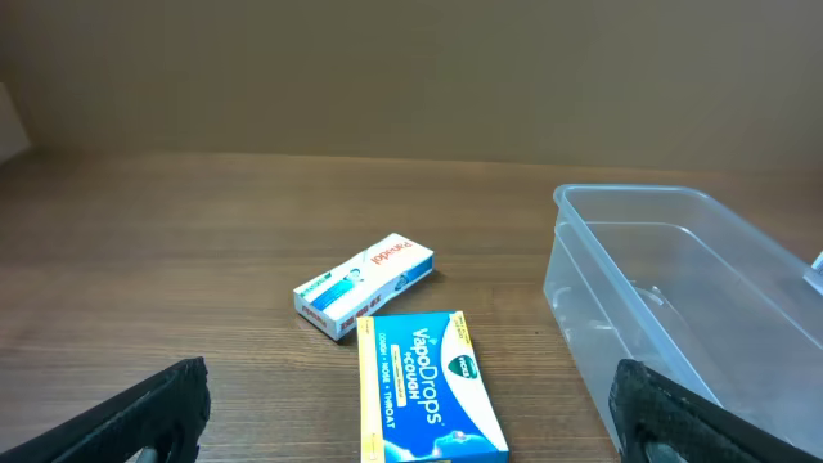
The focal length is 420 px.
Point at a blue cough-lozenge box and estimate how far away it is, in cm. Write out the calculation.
Location: (427, 413)
Edge pixels: (362, 390), (484, 386)
Span in pixels = sqrt((484 - 362)^2 + (390 - 386)^2) = 122 px
True span ≈ 7.5 cm
Depth = focal length * true span / span in pixels = 420 * 7.5 / 122 = 25.8 cm
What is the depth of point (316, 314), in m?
0.316
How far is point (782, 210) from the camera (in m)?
0.542
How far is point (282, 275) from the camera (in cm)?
38.5
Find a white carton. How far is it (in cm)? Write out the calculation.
Location: (350, 291)
Edge pixels: (349, 260), (381, 304)
Span in pixels = sqrt((381 - 349)^2 + (304 - 260)^2) = 54 px
True span ≈ 4.6 cm
Depth = focal length * true span / span in pixels = 420 * 4.6 / 54 = 35.8 cm
